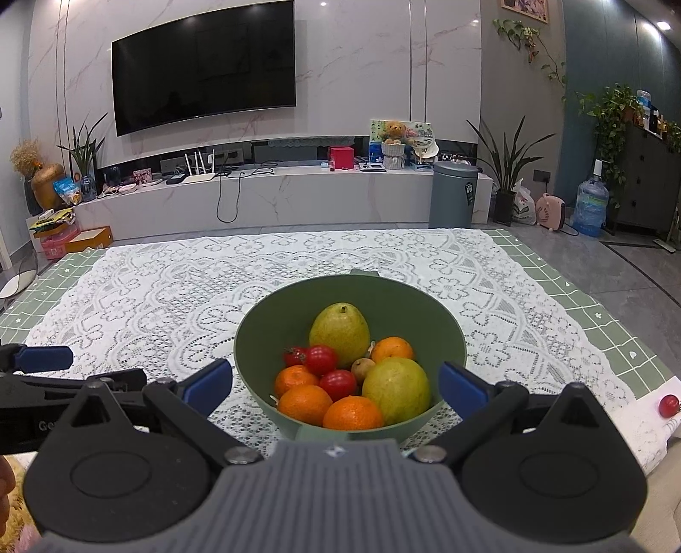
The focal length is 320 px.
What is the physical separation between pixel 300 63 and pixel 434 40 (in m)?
0.868

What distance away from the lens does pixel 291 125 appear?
180.6 centimetres

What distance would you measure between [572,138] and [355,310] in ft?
8.562

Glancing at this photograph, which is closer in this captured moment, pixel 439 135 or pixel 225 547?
pixel 225 547

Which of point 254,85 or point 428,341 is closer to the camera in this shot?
point 428,341

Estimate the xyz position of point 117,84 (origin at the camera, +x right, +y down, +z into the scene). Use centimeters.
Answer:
(-144.2, -127.2, 142.0)

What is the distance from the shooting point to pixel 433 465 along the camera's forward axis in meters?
0.051

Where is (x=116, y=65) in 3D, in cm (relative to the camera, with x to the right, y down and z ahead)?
(-144.3, -139.3, 135.4)

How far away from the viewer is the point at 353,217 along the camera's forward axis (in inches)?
72.82

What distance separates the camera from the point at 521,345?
0.356 meters

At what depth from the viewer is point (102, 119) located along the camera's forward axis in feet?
5.168

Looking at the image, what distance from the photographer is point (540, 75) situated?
1.639m

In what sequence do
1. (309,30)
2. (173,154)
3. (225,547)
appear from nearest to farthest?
1. (225,547)
2. (309,30)
3. (173,154)

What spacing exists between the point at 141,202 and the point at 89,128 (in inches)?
31.97

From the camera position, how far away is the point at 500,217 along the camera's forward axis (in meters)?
1.936

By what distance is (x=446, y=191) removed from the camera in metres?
1.595

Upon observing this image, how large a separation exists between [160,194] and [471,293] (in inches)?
72.58

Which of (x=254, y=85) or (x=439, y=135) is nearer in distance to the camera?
(x=254, y=85)

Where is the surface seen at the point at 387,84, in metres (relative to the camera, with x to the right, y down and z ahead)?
(0.291, -1.187, 1.714)

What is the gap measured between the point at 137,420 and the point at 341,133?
2.015 meters

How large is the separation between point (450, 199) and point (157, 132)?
1860 mm

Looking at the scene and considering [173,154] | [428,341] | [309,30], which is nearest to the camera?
[428,341]

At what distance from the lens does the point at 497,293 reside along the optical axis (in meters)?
0.459
